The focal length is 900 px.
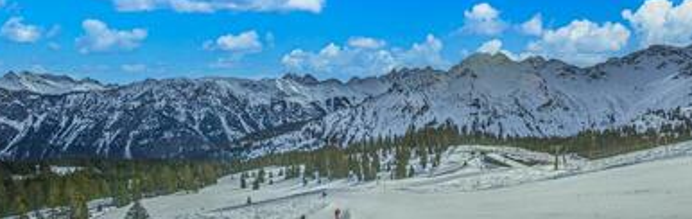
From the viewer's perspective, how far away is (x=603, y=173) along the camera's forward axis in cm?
6907

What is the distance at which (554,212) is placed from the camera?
46.5 metres

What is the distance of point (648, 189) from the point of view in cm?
4696

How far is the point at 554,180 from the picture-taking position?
76750 mm

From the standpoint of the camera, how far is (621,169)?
225ft

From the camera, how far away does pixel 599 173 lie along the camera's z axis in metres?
70.6

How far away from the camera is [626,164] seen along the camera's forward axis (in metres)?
77.3
